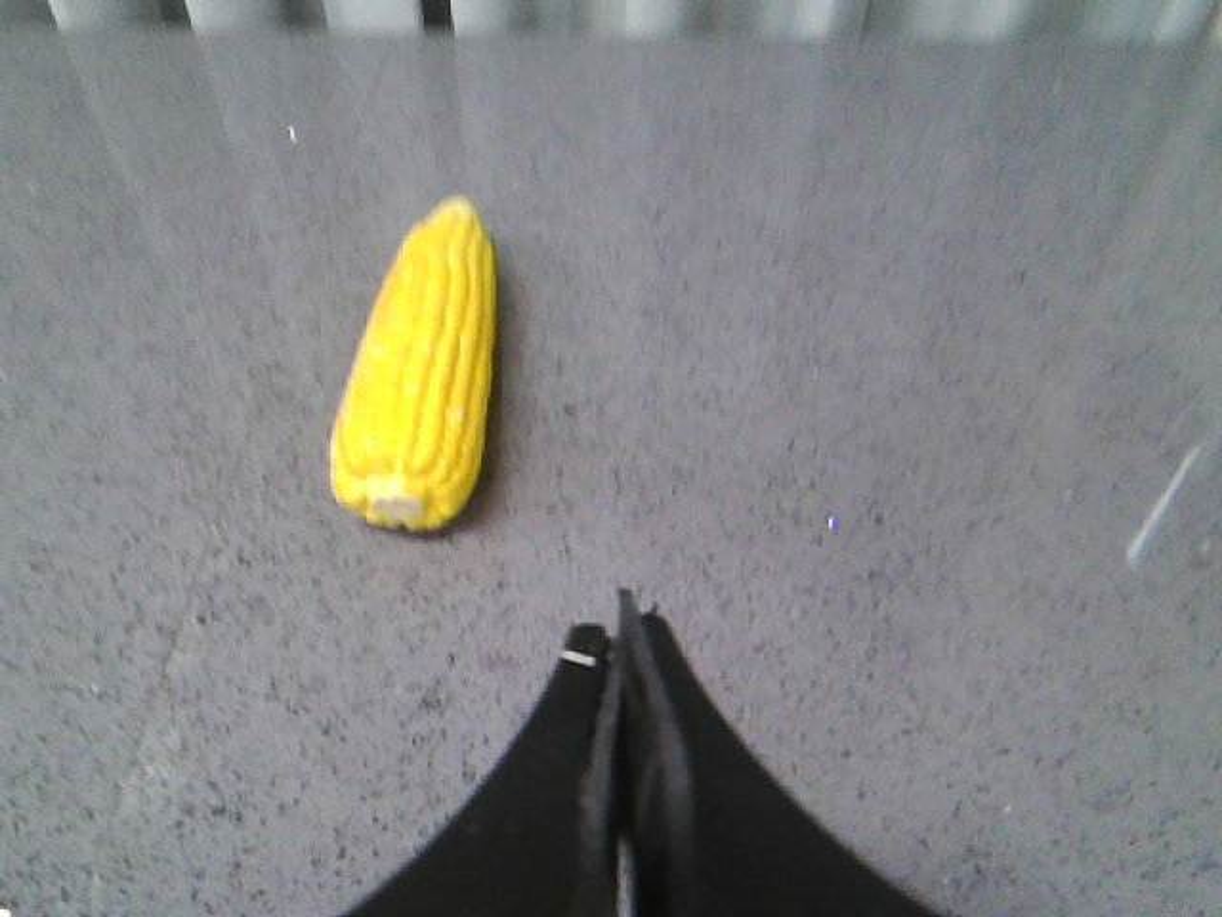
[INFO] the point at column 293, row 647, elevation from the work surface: 0.0cm
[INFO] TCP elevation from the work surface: 16.1cm
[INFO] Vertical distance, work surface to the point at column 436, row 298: 4.4cm
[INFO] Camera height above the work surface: 26.7cm
